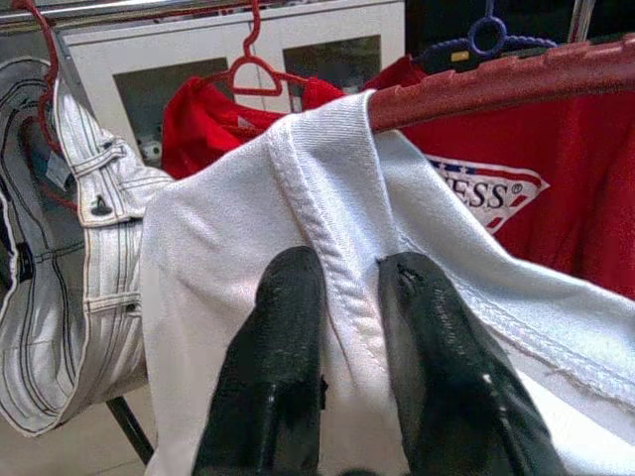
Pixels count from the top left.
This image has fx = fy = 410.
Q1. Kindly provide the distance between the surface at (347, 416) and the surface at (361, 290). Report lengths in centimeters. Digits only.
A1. 2.9

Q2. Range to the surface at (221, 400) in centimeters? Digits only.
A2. 6.2

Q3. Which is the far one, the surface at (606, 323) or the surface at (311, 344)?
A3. surface at (606, 323)

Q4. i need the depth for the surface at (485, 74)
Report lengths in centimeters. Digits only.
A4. 8.0

